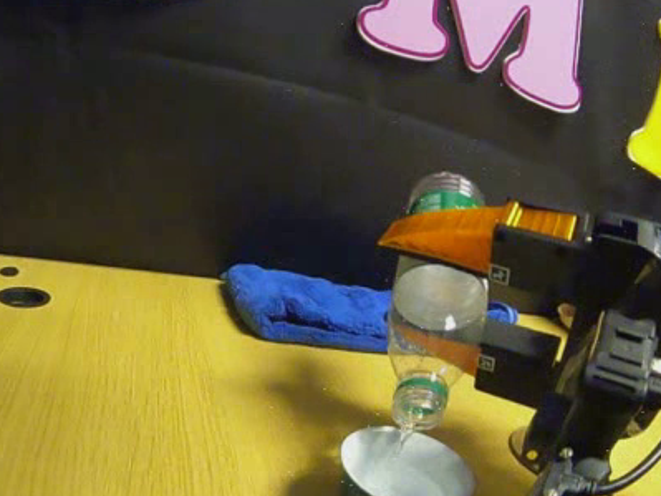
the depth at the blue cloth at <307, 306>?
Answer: Estimated at 0.577 m.
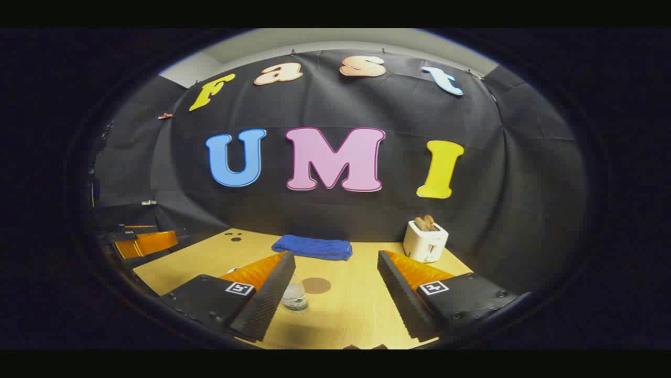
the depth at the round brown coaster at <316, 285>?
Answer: Estimated at 0.466 m.
